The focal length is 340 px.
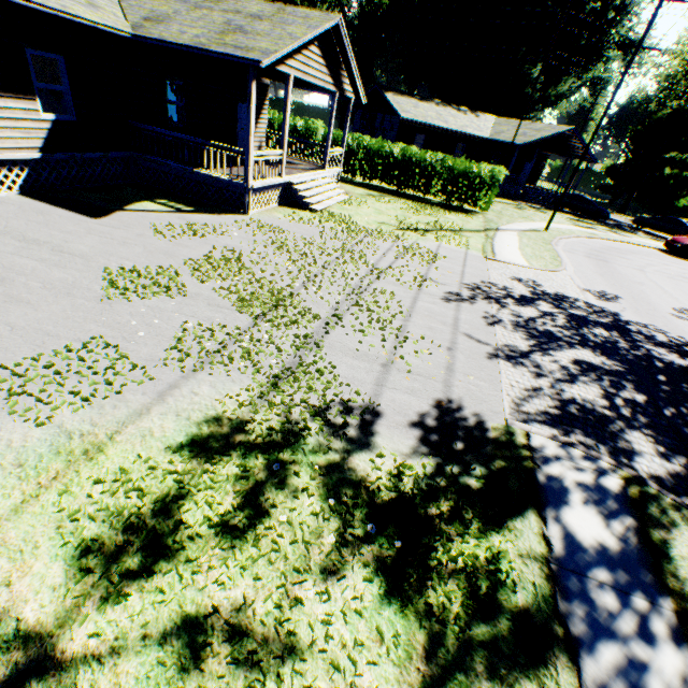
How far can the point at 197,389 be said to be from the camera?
5004 mm

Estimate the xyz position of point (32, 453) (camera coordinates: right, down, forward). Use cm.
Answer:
(-341, 120, 377)

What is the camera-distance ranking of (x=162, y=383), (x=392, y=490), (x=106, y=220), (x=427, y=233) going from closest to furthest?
(x=392, y=490) → (x=162, y=383) → (x=106, y=220) → (x=427, y=233)

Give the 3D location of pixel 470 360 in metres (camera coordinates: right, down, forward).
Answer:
(2.61, 0.34, 7.11)

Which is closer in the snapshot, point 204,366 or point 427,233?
point 204,366

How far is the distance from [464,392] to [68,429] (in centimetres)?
582

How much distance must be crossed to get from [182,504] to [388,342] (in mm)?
4701

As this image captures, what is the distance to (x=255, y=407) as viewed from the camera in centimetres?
489

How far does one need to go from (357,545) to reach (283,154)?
14.0m

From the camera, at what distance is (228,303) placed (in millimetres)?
7176

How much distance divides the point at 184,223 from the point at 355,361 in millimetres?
7896

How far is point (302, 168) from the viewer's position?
18016 mm

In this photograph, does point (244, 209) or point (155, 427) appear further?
point (244, 209)

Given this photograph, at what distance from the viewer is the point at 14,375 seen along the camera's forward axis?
4578mm

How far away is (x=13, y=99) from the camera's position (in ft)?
30.1

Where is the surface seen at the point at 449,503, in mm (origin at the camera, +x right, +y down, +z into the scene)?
(1289, 1943, 4188)

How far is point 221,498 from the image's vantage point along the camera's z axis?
146 inches

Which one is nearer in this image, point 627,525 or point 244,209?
point 627,525

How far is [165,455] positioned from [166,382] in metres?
1.32

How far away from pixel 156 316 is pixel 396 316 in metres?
5.02

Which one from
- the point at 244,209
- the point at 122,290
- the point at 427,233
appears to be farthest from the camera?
the point at 427,233

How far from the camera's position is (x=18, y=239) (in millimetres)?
7781

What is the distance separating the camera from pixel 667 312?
40.8ft
